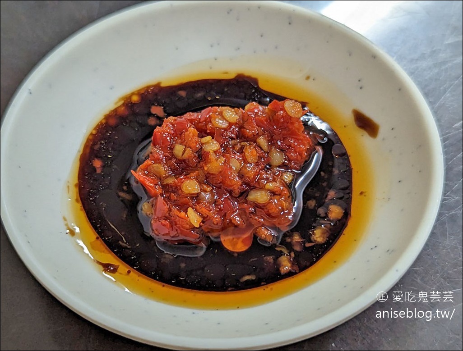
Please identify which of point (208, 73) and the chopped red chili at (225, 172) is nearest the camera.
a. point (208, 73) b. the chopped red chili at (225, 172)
b
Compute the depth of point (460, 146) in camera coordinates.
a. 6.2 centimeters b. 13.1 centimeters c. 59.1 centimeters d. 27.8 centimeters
b
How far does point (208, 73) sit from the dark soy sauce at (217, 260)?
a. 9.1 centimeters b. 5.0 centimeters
b
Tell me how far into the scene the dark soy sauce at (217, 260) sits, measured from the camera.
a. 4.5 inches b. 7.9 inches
a
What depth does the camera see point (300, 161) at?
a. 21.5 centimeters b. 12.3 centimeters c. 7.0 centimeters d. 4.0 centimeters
b
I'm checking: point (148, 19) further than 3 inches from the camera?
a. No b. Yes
b
